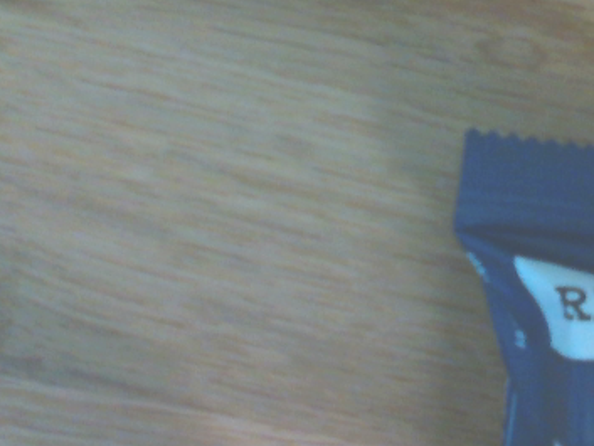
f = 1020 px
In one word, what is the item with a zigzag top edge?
Wrapper

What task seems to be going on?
Unclear, perhaps approaching a packet

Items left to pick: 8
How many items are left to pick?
There are 8 items left to pick.

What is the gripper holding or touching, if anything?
Nothing that can be seen

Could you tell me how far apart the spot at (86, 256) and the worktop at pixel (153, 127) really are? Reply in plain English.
Just about 2.0 centimeters.

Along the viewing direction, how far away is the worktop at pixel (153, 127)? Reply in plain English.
Its depth is about 14.2 centimeters.

